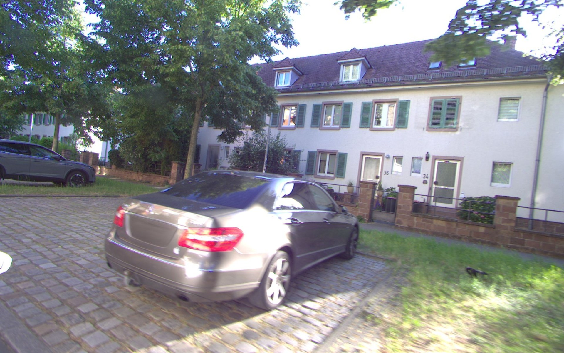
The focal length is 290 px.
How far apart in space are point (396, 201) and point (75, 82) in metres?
18.5

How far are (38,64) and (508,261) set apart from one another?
44.9ft

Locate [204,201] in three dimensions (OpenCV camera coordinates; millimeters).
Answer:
(-857, 174, 3140)

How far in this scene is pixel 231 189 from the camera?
10.5 feet

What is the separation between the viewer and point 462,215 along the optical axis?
12.2 meters

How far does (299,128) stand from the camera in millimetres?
17694

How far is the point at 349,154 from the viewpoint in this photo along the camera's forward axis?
52.5ft

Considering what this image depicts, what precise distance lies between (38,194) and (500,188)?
56.3 ft

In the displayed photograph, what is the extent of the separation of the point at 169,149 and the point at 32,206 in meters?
11.2

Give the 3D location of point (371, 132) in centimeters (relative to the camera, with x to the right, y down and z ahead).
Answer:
(467, -265, 1540)

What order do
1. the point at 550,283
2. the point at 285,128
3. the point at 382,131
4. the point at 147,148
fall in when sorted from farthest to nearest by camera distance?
the point at 147,148 > the point at 285,128 > the point at 382,131 > the point at 550,283

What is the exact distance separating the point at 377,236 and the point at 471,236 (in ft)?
13.0

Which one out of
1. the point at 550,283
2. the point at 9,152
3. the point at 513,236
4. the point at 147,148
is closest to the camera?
the point at 550,283

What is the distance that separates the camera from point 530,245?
876cm

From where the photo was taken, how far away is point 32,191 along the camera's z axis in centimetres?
921

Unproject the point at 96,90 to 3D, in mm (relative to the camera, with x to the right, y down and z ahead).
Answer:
(-11453, -5534, 17766)

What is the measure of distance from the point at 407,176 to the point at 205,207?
13.4 m

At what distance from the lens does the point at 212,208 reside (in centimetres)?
287

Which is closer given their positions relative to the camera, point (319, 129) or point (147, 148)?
point (319, 129)

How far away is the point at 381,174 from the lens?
49.3 feet

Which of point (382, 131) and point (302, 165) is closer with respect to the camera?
point (382, 131)

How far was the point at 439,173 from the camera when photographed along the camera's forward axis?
1372cm

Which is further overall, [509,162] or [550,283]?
[509,162]
